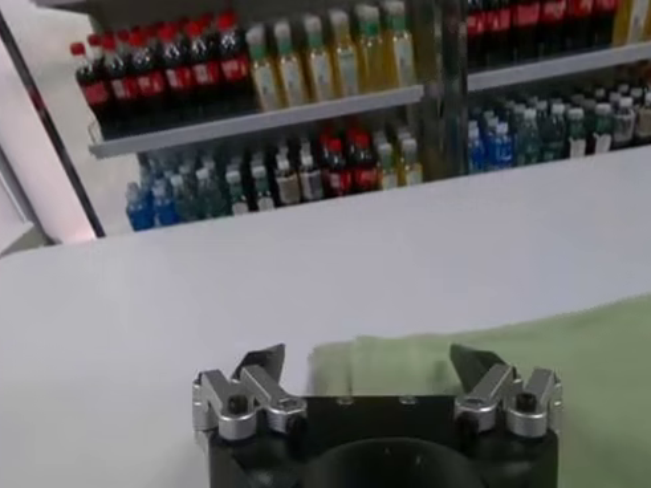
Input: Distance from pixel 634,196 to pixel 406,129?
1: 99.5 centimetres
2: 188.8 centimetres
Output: 1: 99.5 centimetres
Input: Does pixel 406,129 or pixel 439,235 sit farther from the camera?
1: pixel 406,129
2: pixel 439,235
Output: 1: pixel 406,129
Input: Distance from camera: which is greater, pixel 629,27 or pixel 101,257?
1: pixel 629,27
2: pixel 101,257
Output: 1: pixel 629,27
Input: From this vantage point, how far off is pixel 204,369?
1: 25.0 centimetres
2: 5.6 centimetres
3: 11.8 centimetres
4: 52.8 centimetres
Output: 1: 25.0 centimetres
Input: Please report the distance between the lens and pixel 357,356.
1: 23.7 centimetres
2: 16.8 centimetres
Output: 1: 23.7 centimetres
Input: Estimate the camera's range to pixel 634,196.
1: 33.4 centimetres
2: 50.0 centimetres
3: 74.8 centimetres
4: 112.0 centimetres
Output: 1: 33.4 centimetres
